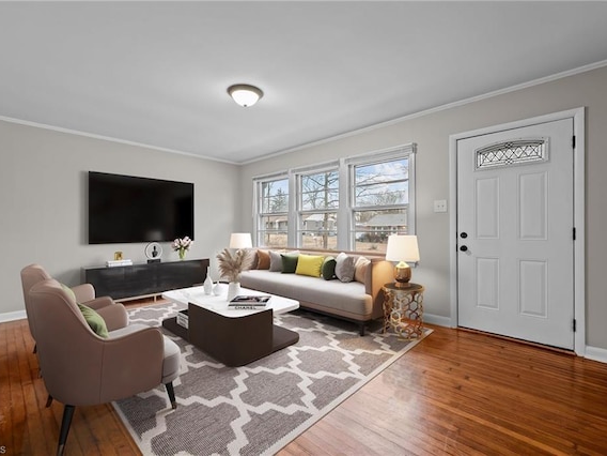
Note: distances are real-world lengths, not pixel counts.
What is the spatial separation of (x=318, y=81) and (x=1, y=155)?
3994 mm

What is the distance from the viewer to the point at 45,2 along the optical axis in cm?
187

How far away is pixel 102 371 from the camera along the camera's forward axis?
164 centimetres

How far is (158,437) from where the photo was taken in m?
1.68

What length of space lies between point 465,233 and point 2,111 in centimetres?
550

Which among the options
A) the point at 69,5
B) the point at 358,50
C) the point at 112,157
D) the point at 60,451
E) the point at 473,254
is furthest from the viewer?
the point at 112,157

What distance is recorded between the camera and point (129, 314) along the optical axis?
402 centimetres

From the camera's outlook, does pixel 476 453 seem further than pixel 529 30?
No

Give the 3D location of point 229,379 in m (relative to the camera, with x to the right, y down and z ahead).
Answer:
(-0.56, 1.14, 2.31)

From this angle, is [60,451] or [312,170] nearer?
[60,451]

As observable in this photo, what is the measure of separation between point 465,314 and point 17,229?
5520 mm

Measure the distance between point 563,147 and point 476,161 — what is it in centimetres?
72

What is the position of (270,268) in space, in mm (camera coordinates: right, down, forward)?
(-520, 638, 4881)

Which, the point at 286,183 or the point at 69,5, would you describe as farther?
the point at 286,183

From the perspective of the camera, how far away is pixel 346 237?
14.9 feet

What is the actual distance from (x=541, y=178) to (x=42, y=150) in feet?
19.2

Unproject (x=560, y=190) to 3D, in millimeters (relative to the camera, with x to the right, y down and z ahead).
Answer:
(2336, -345, 2800)

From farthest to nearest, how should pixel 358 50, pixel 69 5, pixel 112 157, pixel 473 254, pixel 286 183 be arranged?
1. pixel 286 183
2. pixel 112 157
3. pixel 473 254
4. pixel 358 50
5. pixel 69 5

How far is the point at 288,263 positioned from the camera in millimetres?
4620

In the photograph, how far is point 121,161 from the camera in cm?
476

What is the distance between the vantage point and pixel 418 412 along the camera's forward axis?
1.91 m

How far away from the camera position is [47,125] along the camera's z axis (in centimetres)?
406

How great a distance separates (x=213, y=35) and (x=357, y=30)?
3.37 ft
